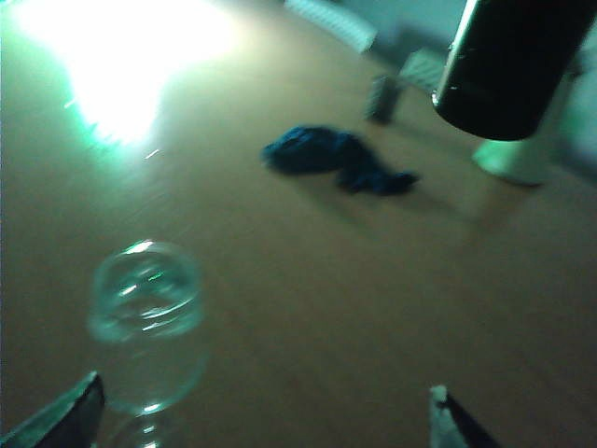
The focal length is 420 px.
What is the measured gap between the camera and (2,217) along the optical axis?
0.56 metres

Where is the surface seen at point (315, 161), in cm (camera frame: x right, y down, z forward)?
(1.8, -12.5, 82.2)

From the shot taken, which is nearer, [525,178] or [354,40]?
[525,178]

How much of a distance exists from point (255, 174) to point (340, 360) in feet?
1.28

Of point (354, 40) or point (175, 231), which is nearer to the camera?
point (175, 231)

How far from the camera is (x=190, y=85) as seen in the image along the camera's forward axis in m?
0.99

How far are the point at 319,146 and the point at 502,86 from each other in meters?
0.62

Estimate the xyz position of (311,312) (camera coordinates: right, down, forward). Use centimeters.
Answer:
(0.6, 11.3, 54.8)

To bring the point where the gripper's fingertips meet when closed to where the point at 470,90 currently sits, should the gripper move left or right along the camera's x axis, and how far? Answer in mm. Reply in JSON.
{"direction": "right", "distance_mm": 101}

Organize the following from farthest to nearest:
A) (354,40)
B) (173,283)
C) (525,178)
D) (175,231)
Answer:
(354,40) > (525,178) > (175,231) > (173,283)

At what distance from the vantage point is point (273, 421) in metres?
0.43

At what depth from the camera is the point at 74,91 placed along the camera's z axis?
85.1cm

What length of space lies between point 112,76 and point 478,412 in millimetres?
940

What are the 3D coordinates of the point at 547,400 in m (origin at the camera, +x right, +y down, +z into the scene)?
(0.294, 0.215, 0.520)

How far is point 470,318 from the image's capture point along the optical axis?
60.2 cm

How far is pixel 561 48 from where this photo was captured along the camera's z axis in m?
0.21

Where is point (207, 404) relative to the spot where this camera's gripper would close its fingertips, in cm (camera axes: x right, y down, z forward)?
(-9.0, 14.2, 33.2)

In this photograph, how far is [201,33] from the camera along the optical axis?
1.29 m

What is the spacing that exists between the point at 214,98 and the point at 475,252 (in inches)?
25.46

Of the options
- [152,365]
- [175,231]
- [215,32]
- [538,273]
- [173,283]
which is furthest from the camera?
[215,32]

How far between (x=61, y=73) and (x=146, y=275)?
612 millimetres

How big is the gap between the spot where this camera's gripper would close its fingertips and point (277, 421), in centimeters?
37.2

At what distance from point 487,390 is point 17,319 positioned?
53.8cm

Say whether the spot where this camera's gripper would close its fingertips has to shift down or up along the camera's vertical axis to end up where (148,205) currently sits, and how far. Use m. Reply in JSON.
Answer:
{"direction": "up", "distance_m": 0.067}

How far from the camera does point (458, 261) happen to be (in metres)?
0.70

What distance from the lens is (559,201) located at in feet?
3.10

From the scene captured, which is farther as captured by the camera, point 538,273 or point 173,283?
point 538,273
